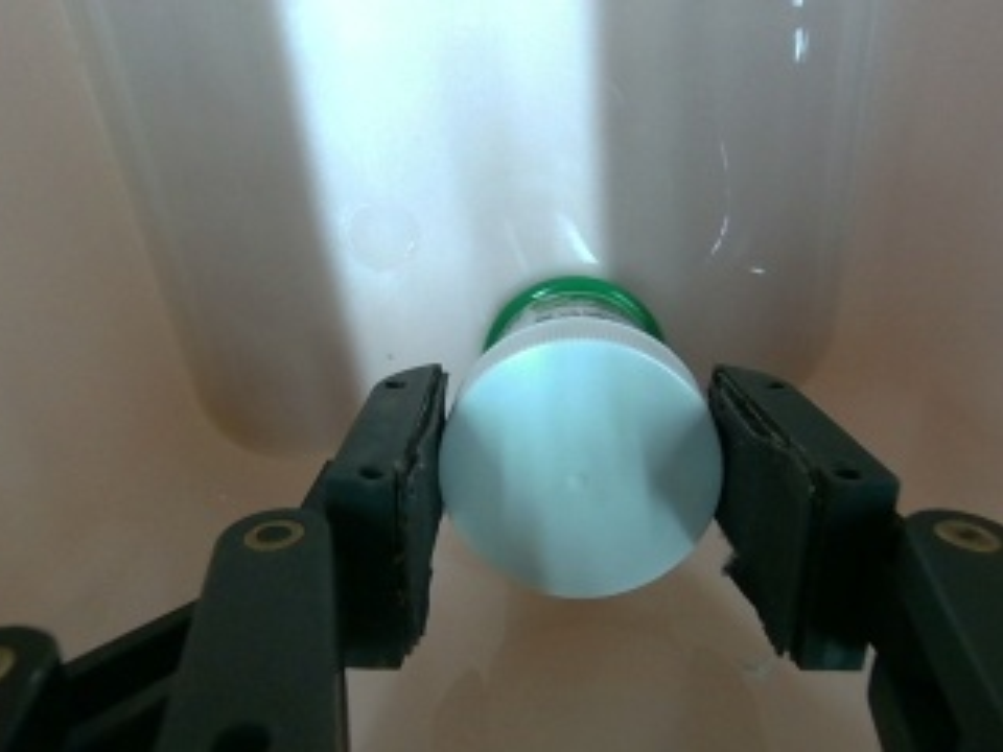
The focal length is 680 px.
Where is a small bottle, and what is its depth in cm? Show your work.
Pixel: (581, 471)
Opposite edges: (466, 379), (716, 510)
Size in the image = sqrt((716 - 466)^2 + (510 - 379)^2) = 282 px
Physical size ≈ 3.7 cm
Distance = focal length * physical size / size in the image = 680 * 3.7 / 282 = 8.9 cm
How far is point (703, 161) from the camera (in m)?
0.13
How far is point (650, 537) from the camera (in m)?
0.09
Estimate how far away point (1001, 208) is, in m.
0.14
